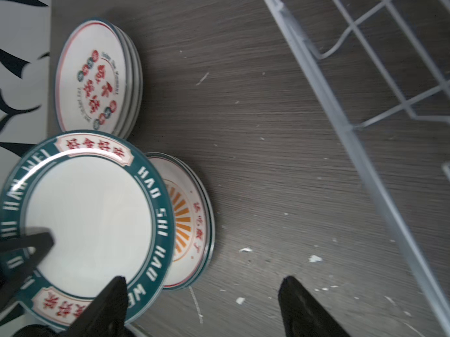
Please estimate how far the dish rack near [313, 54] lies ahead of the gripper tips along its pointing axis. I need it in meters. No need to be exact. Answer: Approximately 0.19 meters.
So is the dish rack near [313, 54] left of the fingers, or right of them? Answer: It's right for the dish rack near [313, 54].
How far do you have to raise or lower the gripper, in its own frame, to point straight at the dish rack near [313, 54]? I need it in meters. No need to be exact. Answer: It's 0.08 meters up in the gripper's frame.
